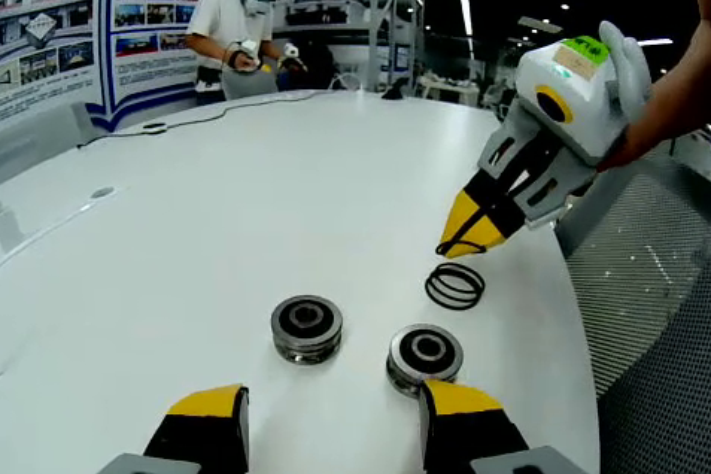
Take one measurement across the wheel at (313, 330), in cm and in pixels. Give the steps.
True size ≈ 3.9 cm
Edge pixels: (272, 330), (342, 330)
Size in pixels = 342 − 272 = 70 px
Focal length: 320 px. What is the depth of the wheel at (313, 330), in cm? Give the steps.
Distance from the camera = focal length × true size / size in pixels = 320 × 3.9 / 70 = 17.8 cm
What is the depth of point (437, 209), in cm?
34.9
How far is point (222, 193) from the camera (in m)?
0.375
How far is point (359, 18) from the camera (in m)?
2.137
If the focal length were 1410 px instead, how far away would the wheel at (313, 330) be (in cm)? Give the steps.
Distance from the camera = focal length × true size / size in pixels = 1410 × 3.9 / 70 = 78.6 cm
